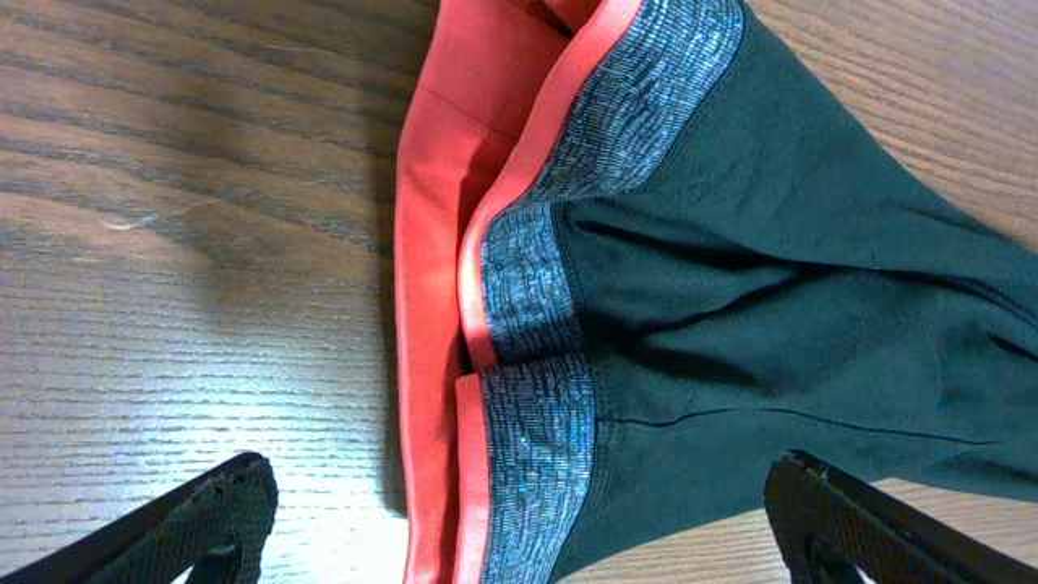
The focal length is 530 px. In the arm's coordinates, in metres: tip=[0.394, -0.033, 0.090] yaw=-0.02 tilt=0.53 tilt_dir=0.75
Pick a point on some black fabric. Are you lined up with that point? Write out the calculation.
Black fabric: pixel (808, 307)
Where the gripper would land: (427, 379)
Gap right in the image ~ 0.176 m
Gap up in the image ~ 0.015 m
Image right, in the arm's axes = (cos(yaw), sin(yaw)) = (cos(-0.02), sin(-0.02)) = (1.000, -0.020)
Image up, in the arm's axes = (-sin(yaw), cos(yaw)) = (0.020, 1.000)
Move = gap right * image right + gap up * image up = 0.176 * (1.000, -0.020) + 0.015 * (0.020, 1.000) = (0.176, 0.011) m
New position = tip + move = (0.394, -0.033) + (0.176, 0.011) = (0.570, -0.022) m
Distance to move = sqrt(0.176**2 + 0.011**2) = 0.176 m
Lined up (within 0.02 m)? 0.176 >= 0.02, so no
